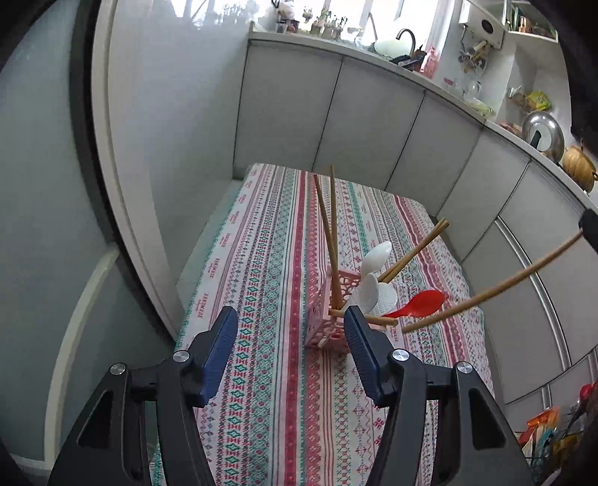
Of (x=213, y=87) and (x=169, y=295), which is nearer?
(x=169, y=295)

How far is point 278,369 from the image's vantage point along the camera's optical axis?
278 mm

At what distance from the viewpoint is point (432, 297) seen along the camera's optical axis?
0.669ft

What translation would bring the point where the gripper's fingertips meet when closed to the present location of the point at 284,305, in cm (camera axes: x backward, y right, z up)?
(-21.7, -1.2, -4.6)

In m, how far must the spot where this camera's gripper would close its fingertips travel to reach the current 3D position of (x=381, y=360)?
0.066

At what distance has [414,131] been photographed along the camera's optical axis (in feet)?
2.881

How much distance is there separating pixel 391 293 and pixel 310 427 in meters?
0.197

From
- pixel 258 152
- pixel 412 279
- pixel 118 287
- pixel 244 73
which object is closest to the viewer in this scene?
pixel 118 287

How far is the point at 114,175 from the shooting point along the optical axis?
0.533ft

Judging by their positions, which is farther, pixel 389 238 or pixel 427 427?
pixel 389 238

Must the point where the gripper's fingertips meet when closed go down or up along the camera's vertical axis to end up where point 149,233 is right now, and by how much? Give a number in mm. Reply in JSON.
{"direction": "up", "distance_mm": 61}

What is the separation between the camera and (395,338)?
0.342 metres

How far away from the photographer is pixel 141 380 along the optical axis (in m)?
0.061

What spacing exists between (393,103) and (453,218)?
2.290ft

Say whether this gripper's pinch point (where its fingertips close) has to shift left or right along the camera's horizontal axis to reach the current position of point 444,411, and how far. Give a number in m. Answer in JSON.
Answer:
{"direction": "right", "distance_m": 0.054}

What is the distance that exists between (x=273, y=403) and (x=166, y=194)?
1.722ft

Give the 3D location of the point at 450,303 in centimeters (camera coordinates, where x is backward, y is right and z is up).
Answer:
(-41.6, 35.4, -11.2)

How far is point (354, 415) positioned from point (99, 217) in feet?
1.273

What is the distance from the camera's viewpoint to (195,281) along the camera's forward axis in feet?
2.363

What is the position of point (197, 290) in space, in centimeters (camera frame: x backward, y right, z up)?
(-33.0, -14.5, -5.8)

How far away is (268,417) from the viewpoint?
22.9 centimetres

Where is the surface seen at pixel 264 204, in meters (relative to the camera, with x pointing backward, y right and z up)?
(-0.522, -0.063, 0.112)

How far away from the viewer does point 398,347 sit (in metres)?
0.330

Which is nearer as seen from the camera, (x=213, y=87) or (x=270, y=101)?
(x=213, y=87)

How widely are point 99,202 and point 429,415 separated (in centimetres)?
51.7

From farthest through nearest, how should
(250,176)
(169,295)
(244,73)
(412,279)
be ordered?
1. (244,73)
2. (250,176)
3. (412,279)
4. (169,295)

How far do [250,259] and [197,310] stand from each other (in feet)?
0.433
